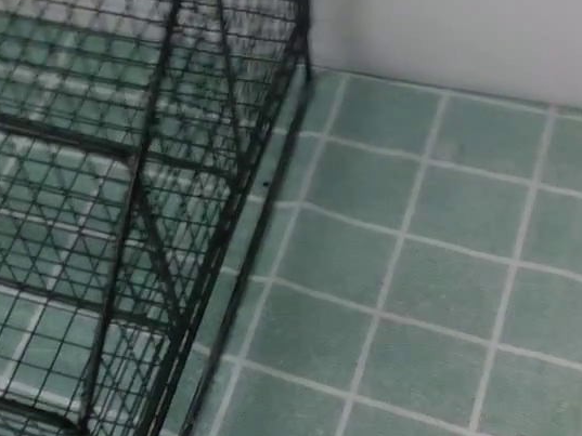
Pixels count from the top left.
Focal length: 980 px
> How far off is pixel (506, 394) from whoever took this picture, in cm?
Depth: 41.9 centimeters.
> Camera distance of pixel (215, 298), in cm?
I'd say 43.9 centimeters.
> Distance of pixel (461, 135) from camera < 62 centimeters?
Yes
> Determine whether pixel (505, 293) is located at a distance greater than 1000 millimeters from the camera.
No
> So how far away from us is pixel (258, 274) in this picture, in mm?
About 447 millimeters.
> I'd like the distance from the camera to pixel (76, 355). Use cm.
Maybe 42.6 centimeters.
